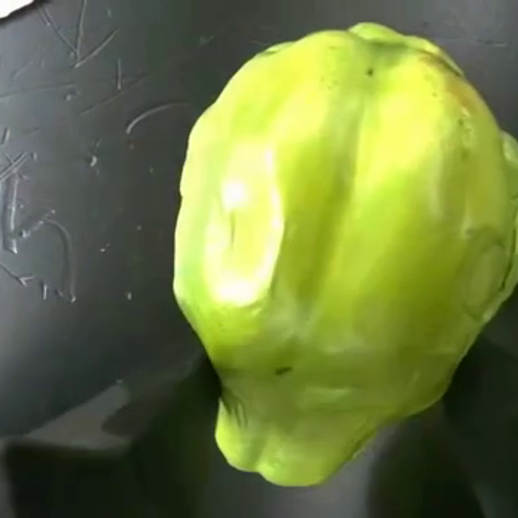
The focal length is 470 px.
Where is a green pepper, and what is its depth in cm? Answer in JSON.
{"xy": [348, 232], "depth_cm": 6.9}
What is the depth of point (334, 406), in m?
0.084
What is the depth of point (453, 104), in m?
0.067
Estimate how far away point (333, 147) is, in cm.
6.7
